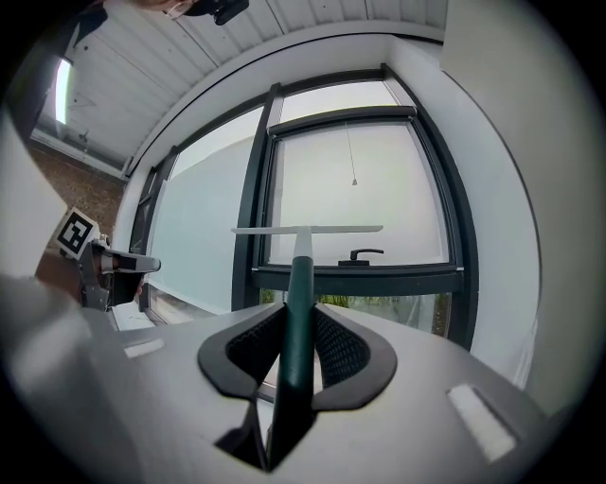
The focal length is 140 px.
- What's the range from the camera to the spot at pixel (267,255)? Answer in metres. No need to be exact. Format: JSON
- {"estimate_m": 0.65}
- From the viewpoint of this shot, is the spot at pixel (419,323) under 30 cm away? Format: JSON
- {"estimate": false}
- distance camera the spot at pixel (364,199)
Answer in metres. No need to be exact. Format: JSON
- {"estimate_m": 0.59}
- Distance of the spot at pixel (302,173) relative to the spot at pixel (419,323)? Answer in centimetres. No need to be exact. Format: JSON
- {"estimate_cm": 89}
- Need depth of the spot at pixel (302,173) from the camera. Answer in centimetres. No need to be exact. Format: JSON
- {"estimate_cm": 71}
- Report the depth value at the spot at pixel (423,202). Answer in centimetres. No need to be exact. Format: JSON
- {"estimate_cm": 50}
